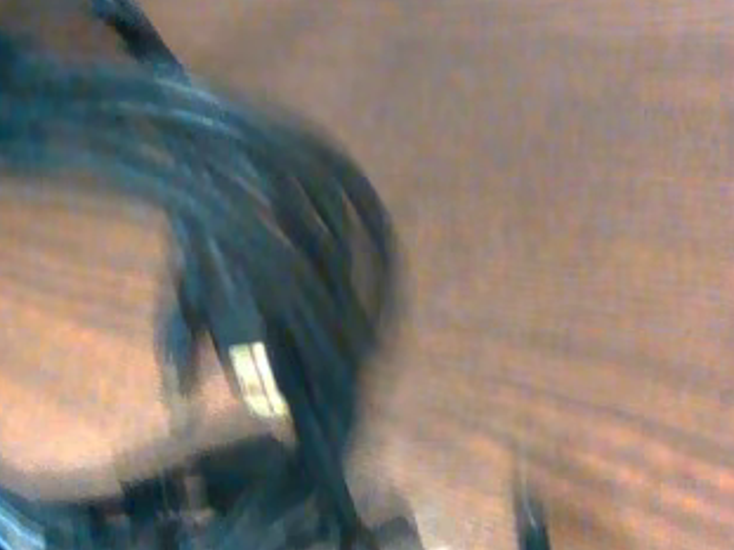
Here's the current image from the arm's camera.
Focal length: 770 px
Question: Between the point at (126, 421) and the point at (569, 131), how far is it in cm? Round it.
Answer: about 25 centimeters

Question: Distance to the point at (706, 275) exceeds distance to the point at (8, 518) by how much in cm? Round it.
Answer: about 11 centimeters

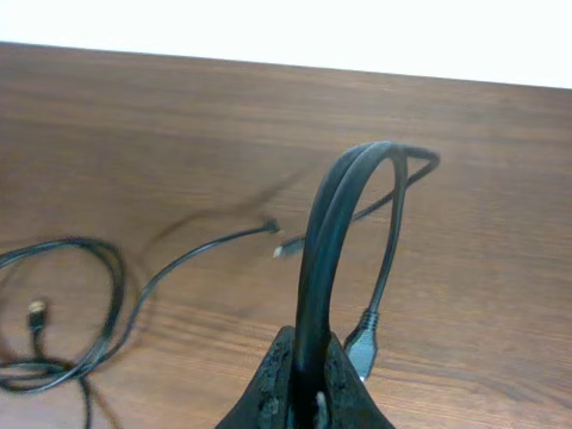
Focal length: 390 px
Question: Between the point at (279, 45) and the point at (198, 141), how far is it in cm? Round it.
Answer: about 18 centimeters

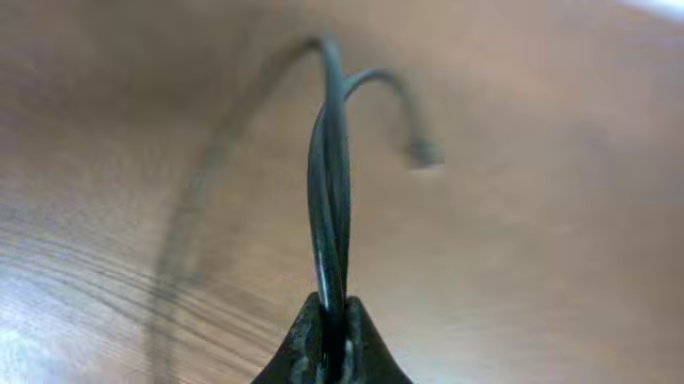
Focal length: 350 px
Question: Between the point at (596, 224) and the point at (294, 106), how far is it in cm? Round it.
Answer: about 25 centimeters

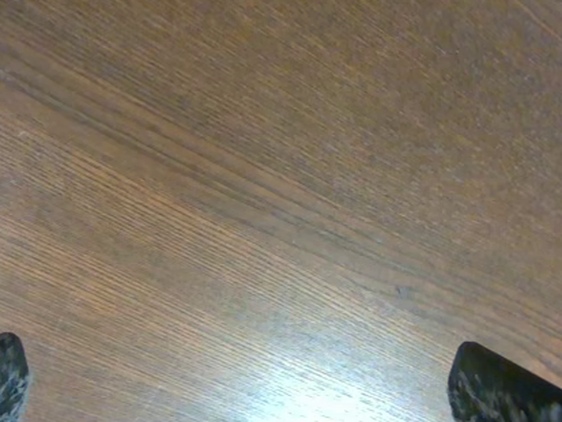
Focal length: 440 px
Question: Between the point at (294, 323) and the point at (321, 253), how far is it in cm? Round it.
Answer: about 4 centimeters

